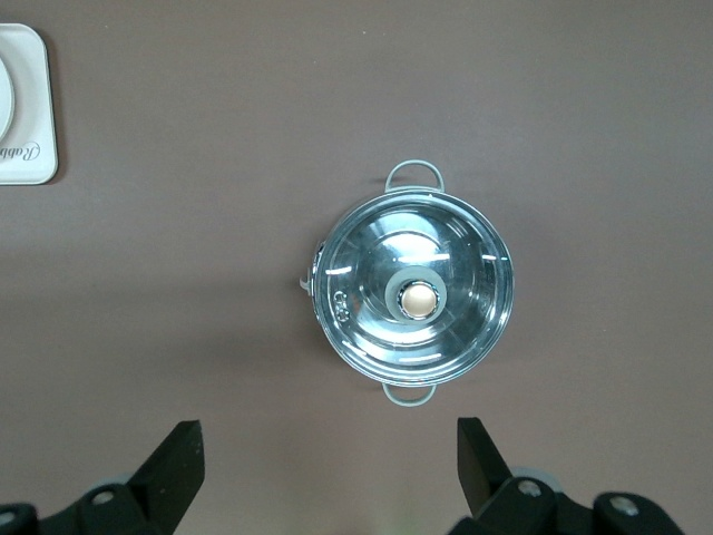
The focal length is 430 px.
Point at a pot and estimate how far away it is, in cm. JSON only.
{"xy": [407, 284], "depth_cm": 47.2}
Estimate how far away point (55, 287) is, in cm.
65.8
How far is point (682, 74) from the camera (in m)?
0.607
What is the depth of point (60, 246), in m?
0.650
